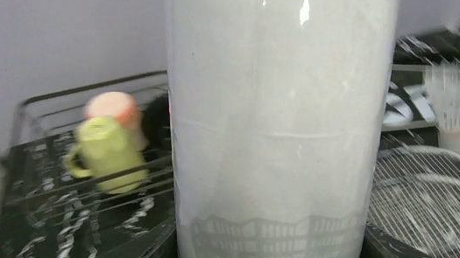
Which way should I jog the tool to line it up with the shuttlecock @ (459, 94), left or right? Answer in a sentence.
With the gripper as reference, the shuttlecock @ (459, 94) sits to the right.
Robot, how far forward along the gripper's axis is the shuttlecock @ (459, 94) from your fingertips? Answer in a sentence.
Ignoring sideways offset, the shuttlecock @ (459, 94) is ahead of the fingertips along the gripper's pointing direction by 17.8 centimeters.
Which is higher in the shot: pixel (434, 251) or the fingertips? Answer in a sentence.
The fingertips are higher in the shot.
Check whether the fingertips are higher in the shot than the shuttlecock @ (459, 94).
No.
